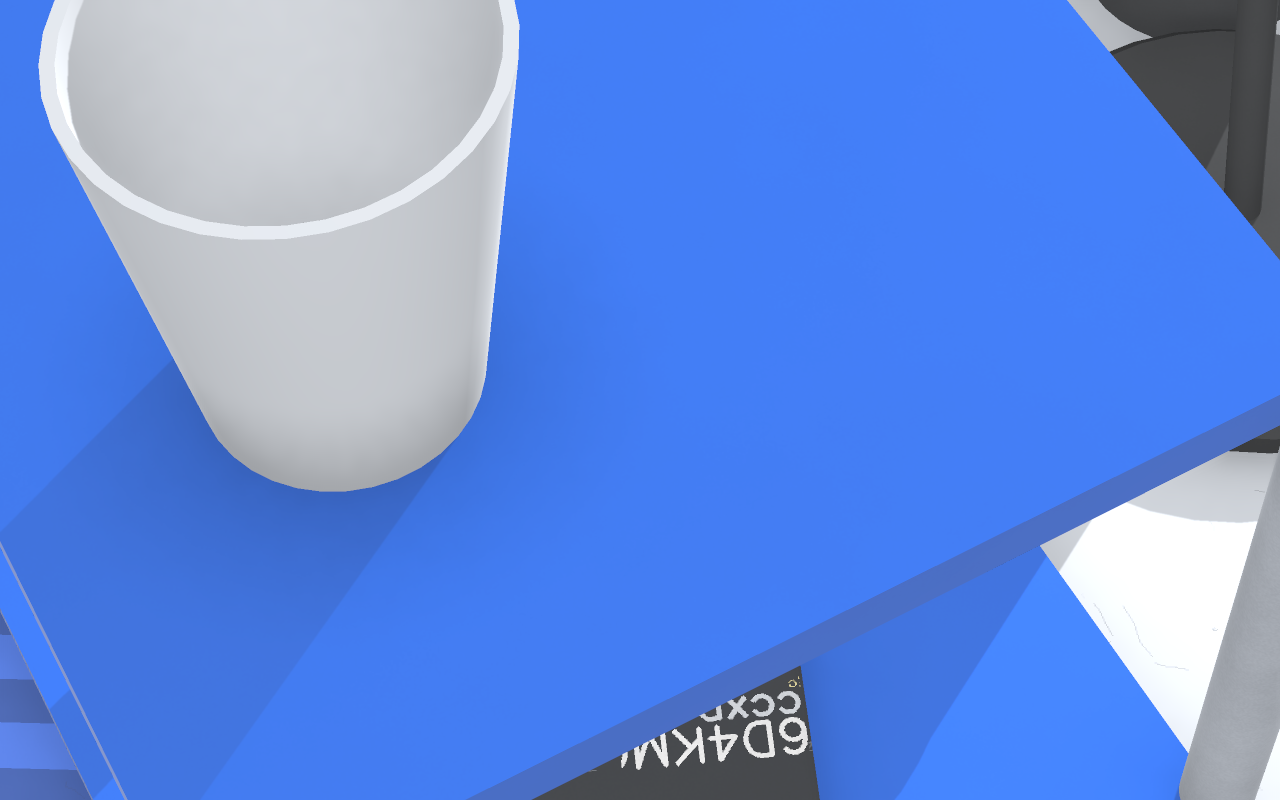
A straight line from the surface at column 69, row 213 to the cup at column 291, row 140 would be 70 millimetres long.
The z-distance from the camera to the cup at column 291, row 140 is 638 millimetres.
Measured from the camera, the surface at column 249, row 377 is 591 millimetres away.
The camera sees the surface at column 69, row 213 at a depth of 679 millimetres.
The camera sees the surface at column 1264, row 205 at a depth of 940 millimetres.
